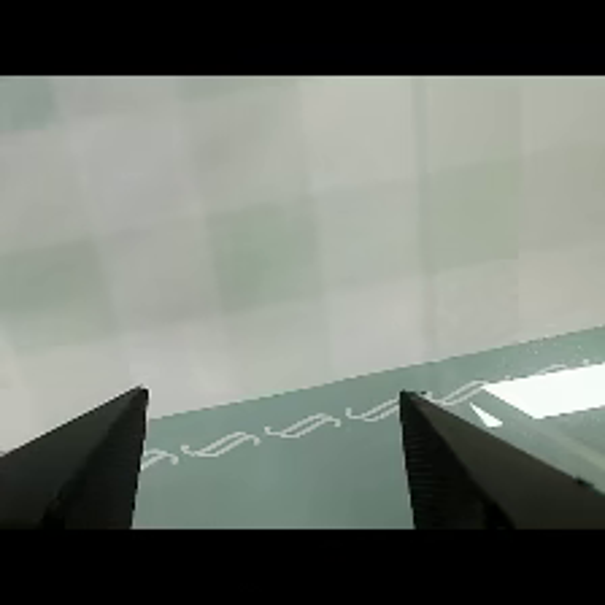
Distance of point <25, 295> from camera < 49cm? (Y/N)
Y
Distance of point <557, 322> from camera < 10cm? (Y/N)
N
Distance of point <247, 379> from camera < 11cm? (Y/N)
N
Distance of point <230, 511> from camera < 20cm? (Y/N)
N
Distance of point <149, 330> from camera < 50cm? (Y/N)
Y
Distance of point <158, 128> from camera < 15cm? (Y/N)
N
